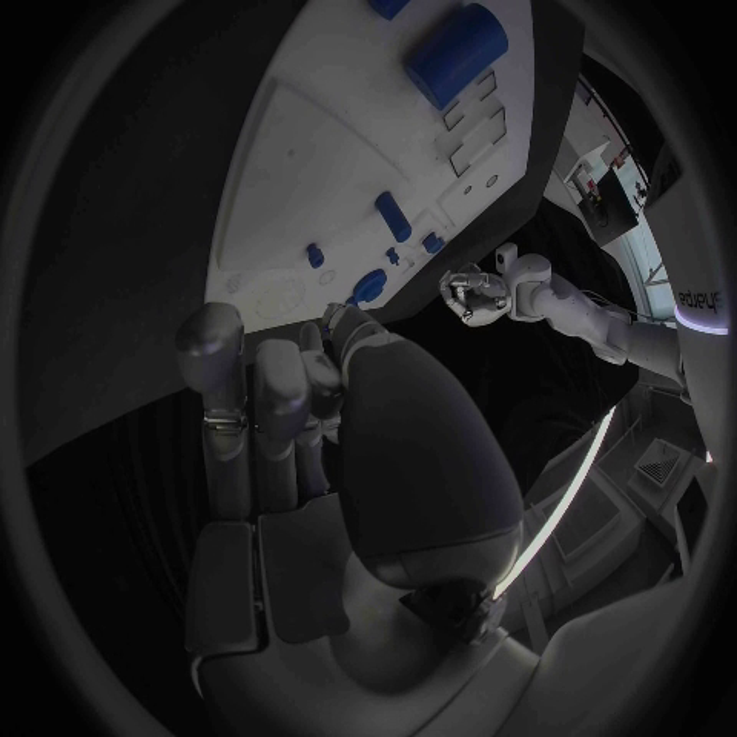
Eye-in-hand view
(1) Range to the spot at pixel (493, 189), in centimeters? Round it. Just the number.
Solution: 23
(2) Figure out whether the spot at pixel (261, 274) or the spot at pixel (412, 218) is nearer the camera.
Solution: spot at pixel (261, 274)
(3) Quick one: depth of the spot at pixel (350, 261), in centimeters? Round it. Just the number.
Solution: 23
